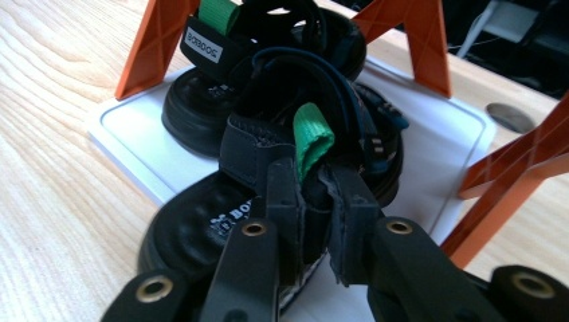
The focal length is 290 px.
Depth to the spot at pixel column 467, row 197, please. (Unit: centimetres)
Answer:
Approximately 19.0 cm.
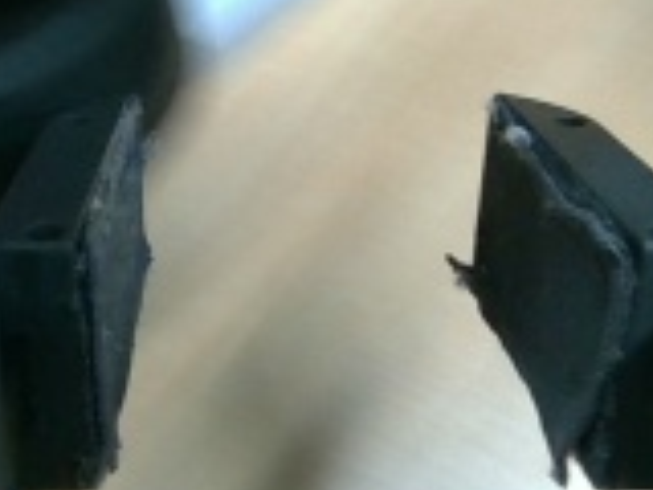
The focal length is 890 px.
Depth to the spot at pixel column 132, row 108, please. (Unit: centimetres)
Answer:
Approximately 9.9 cm.
